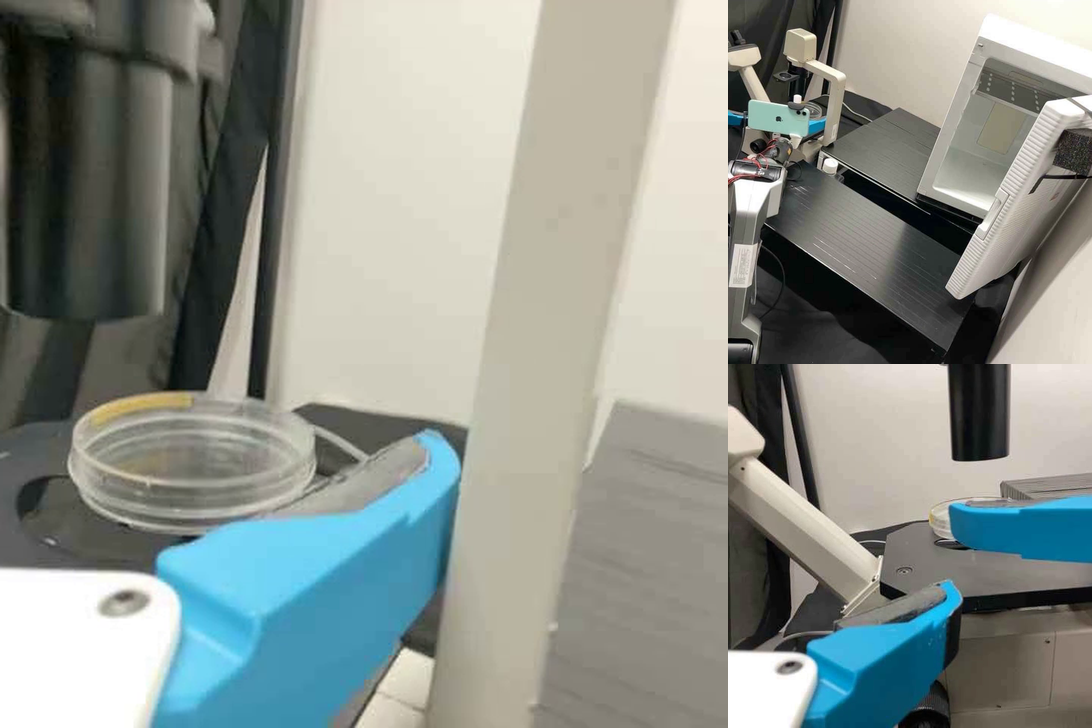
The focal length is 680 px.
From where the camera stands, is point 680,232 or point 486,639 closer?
point 486,639

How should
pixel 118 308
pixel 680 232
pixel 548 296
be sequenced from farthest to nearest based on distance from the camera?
1. pixel 680 232
2. pixel 118 308
3. pixel 548 296

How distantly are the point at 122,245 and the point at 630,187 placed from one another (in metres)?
0.144

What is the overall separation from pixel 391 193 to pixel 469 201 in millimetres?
118

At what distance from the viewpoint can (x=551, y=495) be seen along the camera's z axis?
0.448ft

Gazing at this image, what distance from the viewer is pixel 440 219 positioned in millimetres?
973

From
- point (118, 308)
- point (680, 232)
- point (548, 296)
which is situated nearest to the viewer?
point (548, 296)

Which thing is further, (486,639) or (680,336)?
(680,336)

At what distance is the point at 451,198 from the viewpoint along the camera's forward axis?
962 millimetres

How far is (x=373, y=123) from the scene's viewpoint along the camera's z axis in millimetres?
998

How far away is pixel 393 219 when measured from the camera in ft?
3.295

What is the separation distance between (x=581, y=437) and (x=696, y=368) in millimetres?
804

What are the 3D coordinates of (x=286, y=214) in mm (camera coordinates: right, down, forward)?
(-124, -238, 1084)

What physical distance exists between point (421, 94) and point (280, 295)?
373 mm

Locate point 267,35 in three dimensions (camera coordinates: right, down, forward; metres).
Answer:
(-0.148, -0.504, 1.050)

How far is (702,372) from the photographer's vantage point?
0.850m

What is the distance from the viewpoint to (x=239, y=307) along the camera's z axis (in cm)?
118.2

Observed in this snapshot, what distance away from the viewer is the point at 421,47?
94.5 cm

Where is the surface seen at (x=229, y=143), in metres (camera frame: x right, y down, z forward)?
(-0.219, -0.360, 1.110)

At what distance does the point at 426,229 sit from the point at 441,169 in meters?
0.085

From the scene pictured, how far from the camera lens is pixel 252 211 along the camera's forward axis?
115.2 centimetres

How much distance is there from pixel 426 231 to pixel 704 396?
1.374ft

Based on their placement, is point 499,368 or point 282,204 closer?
point 499,368
